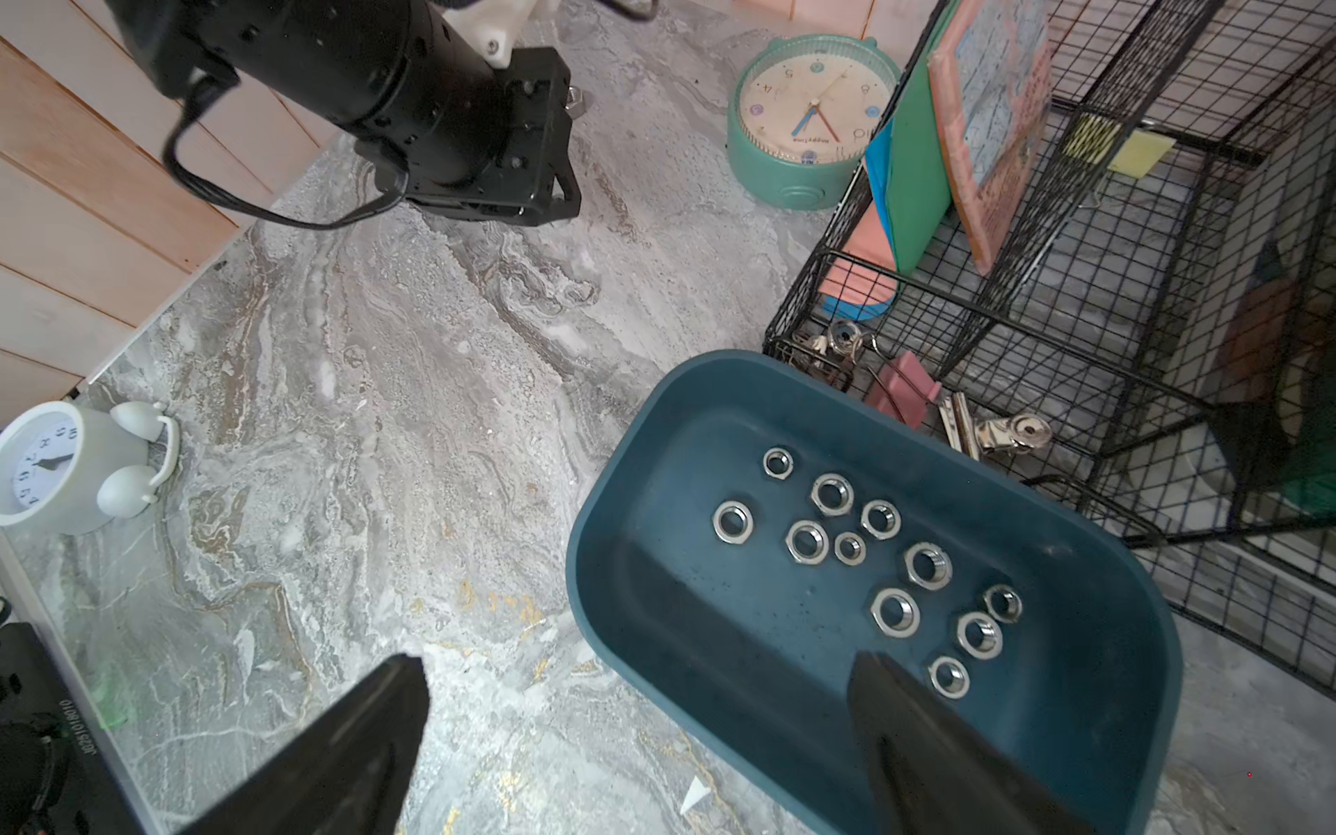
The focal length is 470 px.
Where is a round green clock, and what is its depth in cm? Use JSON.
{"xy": [809, 102], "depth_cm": 34.8}
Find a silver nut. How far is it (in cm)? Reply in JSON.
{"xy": [832, 482], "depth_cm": 28.6}
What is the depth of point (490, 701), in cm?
27.9
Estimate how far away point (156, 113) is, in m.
0.387
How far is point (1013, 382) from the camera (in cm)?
29.4
